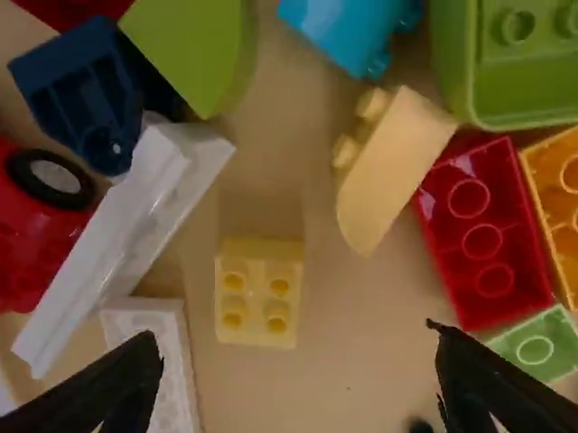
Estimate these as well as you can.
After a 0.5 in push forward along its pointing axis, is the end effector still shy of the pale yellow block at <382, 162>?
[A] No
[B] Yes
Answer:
[B]
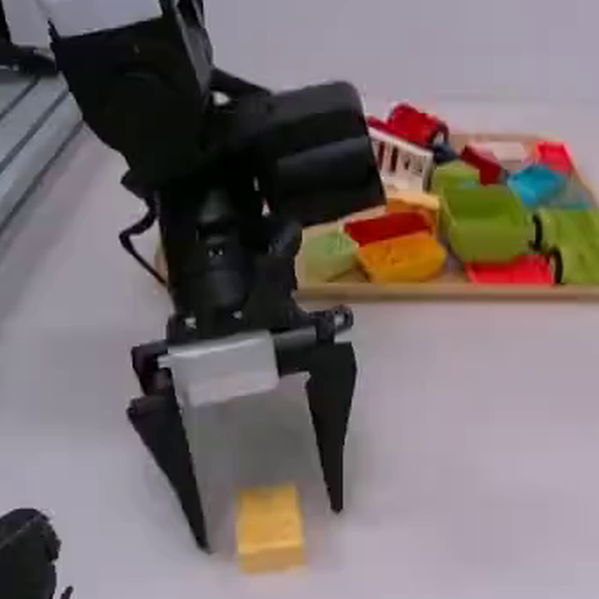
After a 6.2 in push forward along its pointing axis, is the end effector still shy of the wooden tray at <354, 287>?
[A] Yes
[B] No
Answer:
[A]
